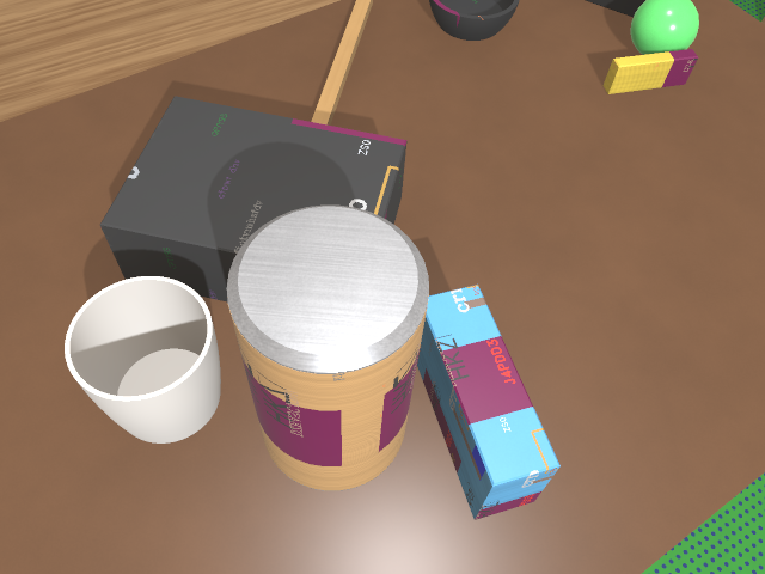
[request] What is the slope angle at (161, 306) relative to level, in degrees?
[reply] Approximately 86°
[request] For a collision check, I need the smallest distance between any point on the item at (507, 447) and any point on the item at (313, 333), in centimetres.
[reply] Approximately 1.4 cm
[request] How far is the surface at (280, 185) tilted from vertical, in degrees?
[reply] Approximately 90°
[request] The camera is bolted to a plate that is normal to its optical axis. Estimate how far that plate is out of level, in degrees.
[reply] Approximately 34°
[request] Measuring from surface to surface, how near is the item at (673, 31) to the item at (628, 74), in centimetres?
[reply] Approximately 0.5 cm
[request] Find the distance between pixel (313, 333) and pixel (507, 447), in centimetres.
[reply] Approximately 10.5 cm
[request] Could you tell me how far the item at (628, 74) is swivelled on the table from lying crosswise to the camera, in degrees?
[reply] Approximately 13°
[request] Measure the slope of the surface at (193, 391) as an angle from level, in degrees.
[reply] Approximately 87°
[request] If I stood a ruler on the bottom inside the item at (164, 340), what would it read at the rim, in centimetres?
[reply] Approximately 5.3 cm
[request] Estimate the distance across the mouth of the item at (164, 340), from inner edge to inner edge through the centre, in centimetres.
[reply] Approximately 5.4 cm
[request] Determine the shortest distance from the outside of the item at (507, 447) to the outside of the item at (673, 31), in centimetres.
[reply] Approximately 25.2 cm
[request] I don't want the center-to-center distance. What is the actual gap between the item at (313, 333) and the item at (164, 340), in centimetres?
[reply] Approximately 1.8 cm
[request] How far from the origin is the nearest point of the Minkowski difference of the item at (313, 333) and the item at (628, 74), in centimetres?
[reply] Approximately 25.7 cm
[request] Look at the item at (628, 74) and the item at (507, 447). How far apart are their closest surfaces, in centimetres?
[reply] Approximately 21.4 cm
